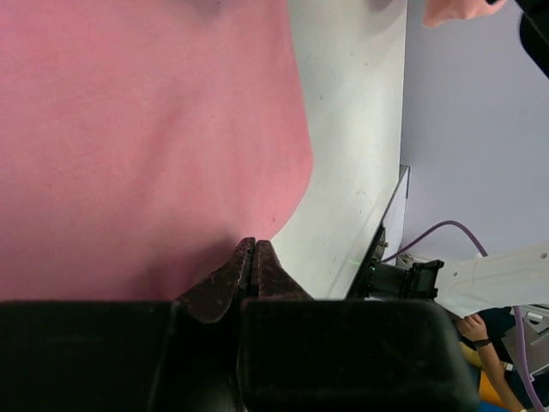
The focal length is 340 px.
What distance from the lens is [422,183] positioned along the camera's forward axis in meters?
0.741

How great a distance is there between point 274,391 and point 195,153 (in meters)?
0.136

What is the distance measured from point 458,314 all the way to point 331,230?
250 millimetres

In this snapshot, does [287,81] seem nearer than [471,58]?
Yes

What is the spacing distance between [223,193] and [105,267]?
7.3cm

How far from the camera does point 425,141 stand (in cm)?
67.0

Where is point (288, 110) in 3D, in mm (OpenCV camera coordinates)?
(14, -68, 231)

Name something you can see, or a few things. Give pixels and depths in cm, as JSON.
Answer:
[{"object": "pink t-shirt", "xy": [146, 129], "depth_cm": 12.8}]

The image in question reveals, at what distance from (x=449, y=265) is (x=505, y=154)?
0.289m

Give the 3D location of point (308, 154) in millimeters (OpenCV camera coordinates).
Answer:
(33, -45, 276)

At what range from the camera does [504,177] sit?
647 millimetres

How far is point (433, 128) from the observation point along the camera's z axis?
64.5 centimetres

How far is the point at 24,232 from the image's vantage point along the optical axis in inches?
3.91

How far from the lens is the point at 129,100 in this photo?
0.120 m

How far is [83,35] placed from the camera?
0.335 feet

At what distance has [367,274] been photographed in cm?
56.6

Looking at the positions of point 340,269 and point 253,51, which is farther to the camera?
point 340,269

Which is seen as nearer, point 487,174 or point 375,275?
point 375,275
